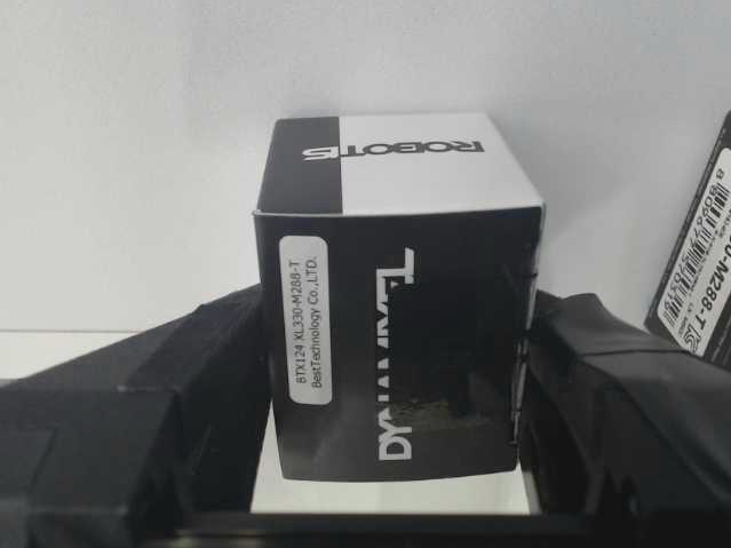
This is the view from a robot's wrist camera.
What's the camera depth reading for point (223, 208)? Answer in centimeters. roughly 17.7 cm
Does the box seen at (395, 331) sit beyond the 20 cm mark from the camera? no
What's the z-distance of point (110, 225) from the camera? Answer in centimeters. roughly 17.9 cm
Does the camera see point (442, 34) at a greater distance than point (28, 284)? no
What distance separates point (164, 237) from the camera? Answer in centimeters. roughly 18.0 cm
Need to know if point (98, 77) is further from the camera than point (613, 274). no
